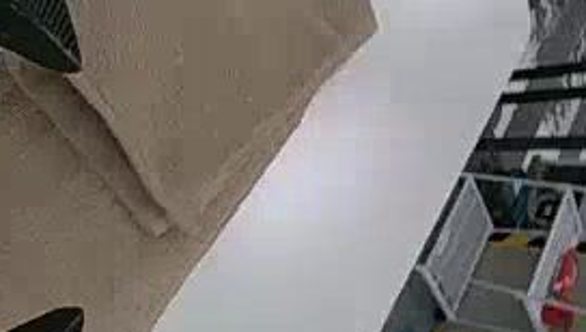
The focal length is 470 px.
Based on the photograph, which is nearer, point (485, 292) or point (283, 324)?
point (283, 324)

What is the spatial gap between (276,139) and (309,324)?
0.538ft

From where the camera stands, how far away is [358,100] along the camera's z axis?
0.435 meters

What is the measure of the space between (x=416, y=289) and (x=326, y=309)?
1.781 m

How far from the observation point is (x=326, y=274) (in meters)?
0.411

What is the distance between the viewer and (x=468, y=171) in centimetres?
236.0

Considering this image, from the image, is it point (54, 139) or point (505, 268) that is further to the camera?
point (505, 268)

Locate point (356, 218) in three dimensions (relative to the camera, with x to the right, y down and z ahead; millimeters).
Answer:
(58, 50, 438)

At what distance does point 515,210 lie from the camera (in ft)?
8.188

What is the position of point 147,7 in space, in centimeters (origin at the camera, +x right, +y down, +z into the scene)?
(-8.5, -9.2, 27.1)

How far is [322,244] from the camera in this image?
40.6 cm

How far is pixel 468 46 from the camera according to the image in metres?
0.581

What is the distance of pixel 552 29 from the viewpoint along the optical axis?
3133mm

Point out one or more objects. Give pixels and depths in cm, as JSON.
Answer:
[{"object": "towel", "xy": [201, 61], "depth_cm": 30.0}]

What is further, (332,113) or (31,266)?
(332,113)

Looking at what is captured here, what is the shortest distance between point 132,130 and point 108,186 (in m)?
0.035

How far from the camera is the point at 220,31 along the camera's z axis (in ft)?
1.012

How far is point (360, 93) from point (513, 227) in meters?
2.310
